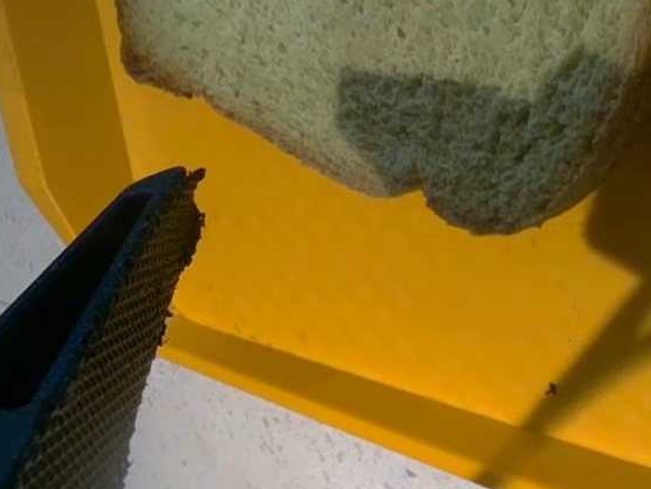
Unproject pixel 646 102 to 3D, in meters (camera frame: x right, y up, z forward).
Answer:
(0.050, 0.022, 0.111)

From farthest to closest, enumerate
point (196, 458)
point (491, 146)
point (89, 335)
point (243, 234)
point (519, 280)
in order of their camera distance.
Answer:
point (196, 458), point (243, 234), point (519, 280), point (491, 146), point (89, 335)

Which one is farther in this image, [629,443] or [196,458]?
[196,458]

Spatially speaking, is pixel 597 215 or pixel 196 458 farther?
pixel 196 458

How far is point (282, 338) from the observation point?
0.810 ft

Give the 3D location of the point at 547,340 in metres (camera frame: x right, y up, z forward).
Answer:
(0.052, -0.022, 0.171)

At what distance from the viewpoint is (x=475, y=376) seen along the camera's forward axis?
0.624 ft

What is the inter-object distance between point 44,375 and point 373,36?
0.084 metres

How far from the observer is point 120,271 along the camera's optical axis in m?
0.101

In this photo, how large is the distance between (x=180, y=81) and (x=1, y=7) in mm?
115

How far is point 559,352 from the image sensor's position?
169 mm

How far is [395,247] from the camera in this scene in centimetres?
19.9

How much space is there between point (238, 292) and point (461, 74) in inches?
5.72

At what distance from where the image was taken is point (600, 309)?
15.9 cm

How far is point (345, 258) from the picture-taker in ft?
0.703

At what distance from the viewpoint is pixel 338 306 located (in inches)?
8.73

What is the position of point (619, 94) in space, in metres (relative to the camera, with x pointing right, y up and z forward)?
(0.044, 0.022, 0.107)

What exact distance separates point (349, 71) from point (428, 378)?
92 mm

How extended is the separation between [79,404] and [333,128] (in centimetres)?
8.5

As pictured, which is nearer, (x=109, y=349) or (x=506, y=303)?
(x=109, y=349)

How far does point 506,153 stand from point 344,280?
0.322 ft

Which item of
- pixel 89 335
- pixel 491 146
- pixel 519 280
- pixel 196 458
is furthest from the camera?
pixel 196 458

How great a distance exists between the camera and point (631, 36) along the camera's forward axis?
0.104 metres
